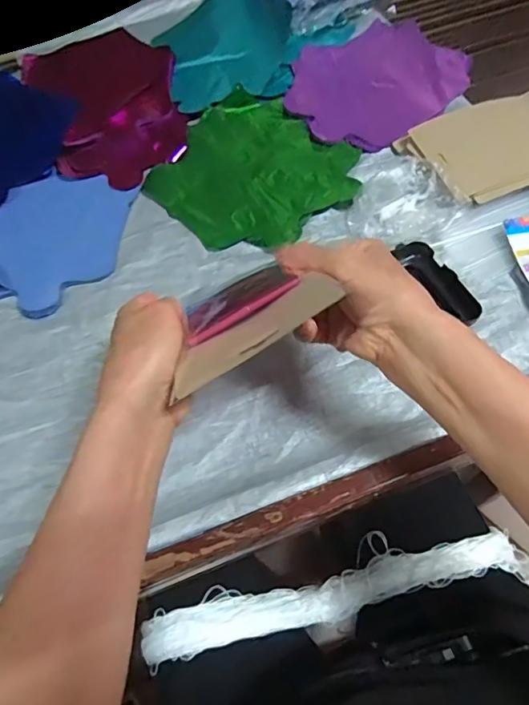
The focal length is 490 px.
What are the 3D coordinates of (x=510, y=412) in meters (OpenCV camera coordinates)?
(0.154, 0.037, 0.306)

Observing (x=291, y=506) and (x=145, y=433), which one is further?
(x=291, y=506)

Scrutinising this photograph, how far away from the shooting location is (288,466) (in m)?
0.421

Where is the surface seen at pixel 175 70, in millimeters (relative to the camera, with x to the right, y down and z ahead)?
(-130, -412, 719)

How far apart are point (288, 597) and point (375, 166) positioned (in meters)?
0.517

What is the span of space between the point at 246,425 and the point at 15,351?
25.6 centimetres

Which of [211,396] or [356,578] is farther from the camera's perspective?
[356,578]

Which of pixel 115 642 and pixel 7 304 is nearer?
pixel 115 642

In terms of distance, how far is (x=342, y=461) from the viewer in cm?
41.6

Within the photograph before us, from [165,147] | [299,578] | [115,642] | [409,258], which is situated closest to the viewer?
[115,642]

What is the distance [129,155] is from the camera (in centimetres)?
64.5

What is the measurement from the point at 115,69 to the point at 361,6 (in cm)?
39.3

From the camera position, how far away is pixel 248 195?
1.940 feet

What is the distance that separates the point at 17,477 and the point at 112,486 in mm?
210

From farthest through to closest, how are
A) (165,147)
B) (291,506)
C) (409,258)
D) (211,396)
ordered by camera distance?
(165,147) > (409,258) > (211,396) > (291,506)

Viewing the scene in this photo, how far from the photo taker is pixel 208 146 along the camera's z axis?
639mm

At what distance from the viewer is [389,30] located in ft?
2.375

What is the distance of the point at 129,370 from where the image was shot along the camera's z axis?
0.985 ft

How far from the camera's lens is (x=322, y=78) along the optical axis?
2.280ft

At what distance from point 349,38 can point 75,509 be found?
0.784 m

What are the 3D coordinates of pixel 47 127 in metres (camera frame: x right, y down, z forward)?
(-0.297, -0.308, 0.672)

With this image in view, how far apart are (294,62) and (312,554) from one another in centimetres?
89.4

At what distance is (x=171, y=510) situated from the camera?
40.6 centimetres
